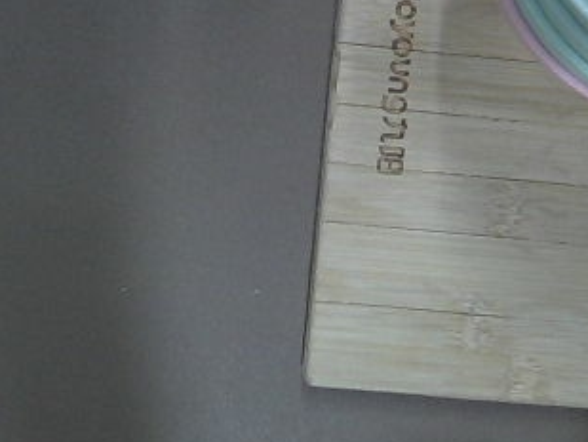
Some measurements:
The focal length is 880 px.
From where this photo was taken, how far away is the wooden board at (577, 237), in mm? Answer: 340
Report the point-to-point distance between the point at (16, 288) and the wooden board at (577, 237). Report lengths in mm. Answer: 219
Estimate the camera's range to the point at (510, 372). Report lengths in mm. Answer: 346
